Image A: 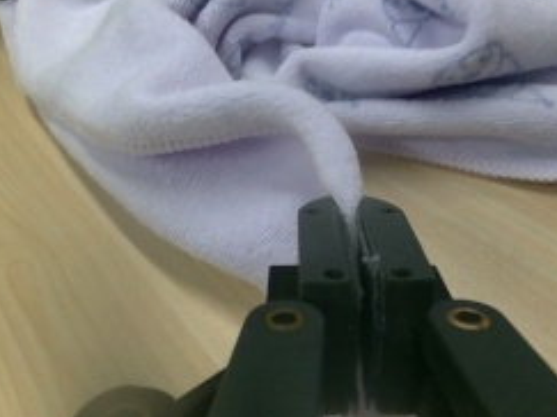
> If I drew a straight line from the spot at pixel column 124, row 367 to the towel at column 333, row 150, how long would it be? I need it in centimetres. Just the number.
10
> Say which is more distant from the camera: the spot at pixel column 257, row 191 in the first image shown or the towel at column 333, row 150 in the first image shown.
spot at pixel column 257, row 191 in the first image shown
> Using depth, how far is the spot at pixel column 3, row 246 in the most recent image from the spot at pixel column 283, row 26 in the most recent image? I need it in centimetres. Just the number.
15
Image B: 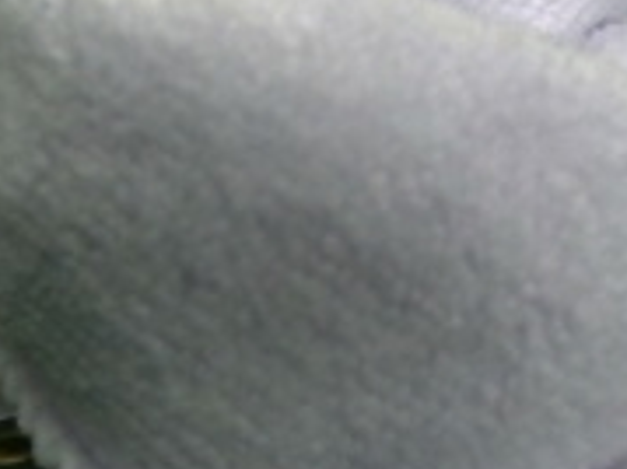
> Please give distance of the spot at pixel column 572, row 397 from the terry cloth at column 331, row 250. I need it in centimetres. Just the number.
2
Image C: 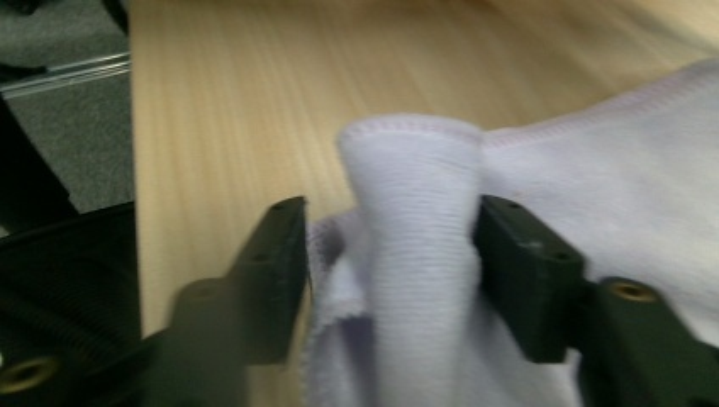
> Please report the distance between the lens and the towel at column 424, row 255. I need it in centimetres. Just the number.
8
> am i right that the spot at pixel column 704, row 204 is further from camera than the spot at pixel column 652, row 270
yes
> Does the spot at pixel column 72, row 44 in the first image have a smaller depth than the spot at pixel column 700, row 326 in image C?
no
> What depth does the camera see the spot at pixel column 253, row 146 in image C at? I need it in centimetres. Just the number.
13
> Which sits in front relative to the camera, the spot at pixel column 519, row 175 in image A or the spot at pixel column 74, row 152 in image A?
spot at pixel column 519, row 175 in image A
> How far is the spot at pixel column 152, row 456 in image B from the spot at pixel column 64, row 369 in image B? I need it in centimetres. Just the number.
1
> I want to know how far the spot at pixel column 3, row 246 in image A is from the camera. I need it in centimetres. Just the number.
20
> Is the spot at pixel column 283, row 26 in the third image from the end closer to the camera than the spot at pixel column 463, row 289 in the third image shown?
no
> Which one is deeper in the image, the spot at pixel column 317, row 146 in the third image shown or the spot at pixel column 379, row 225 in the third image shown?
spot at pixel column 317, row 146 in the third image shown
